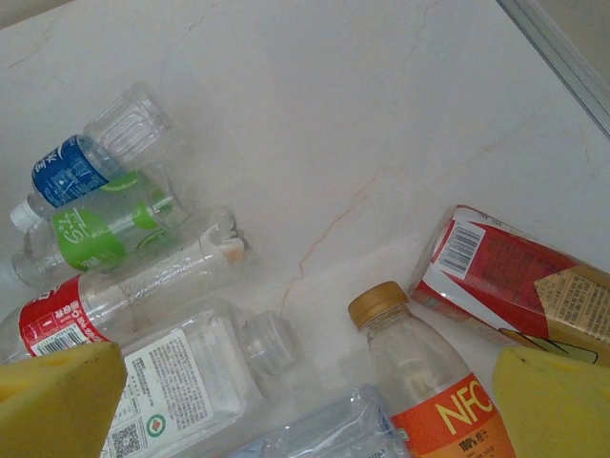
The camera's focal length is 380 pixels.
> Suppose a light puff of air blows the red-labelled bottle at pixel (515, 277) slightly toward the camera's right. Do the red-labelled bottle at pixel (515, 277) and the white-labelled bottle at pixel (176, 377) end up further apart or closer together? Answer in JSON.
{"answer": "further apart"}
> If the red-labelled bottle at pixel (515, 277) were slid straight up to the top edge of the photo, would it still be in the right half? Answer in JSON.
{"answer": "yes"}
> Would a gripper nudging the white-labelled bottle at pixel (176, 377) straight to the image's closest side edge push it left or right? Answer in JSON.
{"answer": "left"}
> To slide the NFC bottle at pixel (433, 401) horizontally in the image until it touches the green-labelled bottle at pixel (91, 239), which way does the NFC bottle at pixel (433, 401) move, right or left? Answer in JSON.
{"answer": "left"}
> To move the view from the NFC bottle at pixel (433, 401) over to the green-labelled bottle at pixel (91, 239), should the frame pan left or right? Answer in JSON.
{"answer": "left"}
